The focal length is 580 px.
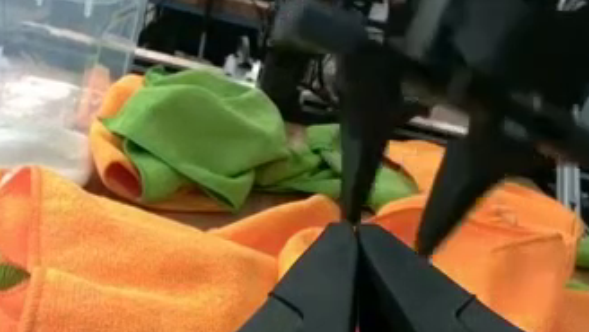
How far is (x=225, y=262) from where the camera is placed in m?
0.328

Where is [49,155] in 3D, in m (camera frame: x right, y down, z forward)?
(-0.189, -0.009, 0.452)

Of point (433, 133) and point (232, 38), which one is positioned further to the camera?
point (232, 38)

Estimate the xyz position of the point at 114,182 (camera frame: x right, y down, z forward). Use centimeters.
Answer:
(-14.0, 1.2, 45.5)

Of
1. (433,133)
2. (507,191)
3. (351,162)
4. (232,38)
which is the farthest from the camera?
(232,38)

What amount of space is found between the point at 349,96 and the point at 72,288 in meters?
0.149

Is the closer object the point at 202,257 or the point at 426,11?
the point at 426,11

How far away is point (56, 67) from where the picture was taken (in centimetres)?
49.0

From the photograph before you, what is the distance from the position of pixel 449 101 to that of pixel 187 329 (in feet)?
0.538

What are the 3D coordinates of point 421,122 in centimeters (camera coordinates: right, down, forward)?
(18.6, -6.3, 84.8)

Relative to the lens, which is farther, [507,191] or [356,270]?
[507,191]

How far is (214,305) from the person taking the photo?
11.71 inches

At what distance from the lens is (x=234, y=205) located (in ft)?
1.588

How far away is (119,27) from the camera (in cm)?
54.4

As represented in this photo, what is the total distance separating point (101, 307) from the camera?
0.252 metres

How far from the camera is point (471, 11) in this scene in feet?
0.838

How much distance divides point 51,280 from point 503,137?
0.715 ft

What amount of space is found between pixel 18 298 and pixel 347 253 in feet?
0.689

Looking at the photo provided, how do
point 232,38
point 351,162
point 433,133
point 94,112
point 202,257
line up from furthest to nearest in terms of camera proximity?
point 232,38
point 433,133
point 94,112
point 202,257
point 351,162

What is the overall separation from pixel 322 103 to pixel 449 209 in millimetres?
509

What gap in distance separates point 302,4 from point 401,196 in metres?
0.337

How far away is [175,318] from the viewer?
0.272 metres

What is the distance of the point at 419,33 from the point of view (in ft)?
0.904
